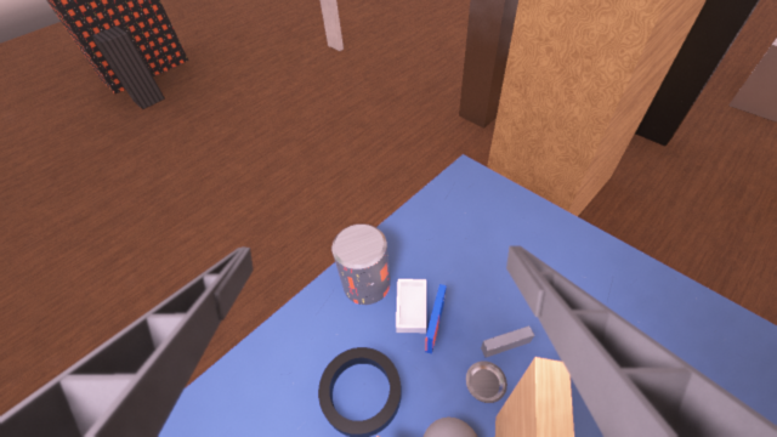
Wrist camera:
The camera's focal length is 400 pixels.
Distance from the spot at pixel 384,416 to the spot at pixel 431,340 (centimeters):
10.7 centimetres
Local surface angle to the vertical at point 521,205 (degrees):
90 degrees
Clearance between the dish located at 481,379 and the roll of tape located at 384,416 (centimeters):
8.4 centimetres
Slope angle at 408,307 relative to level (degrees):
0 degrees
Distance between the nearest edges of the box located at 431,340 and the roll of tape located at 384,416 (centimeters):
4.8 centimetres
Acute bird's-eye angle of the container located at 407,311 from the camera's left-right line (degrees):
87 degrees
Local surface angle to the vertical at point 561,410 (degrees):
90 degrees
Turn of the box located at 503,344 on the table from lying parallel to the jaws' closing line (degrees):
16 degrees
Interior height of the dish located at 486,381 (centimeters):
0.7 centimetres
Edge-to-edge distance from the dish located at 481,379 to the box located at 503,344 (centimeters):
0.8 centimetres
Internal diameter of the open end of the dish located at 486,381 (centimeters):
4.6 centimetres
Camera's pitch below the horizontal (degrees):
51 degrees
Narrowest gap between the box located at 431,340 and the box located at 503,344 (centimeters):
6.2 centimetres
